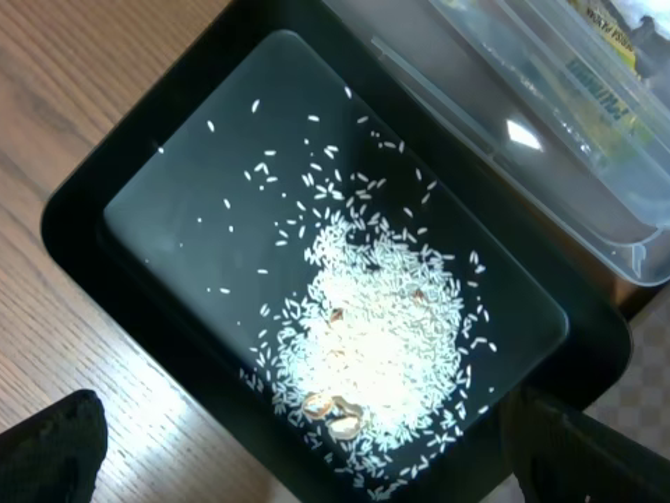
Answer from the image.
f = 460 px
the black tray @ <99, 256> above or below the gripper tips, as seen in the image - Above.
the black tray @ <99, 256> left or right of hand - Left.
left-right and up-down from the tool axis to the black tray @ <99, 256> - Left: 11.9 centimeters, down: 4.8 centimeters.
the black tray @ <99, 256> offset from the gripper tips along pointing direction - 16.9 centimeters.
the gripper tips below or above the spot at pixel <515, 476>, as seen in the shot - Above.
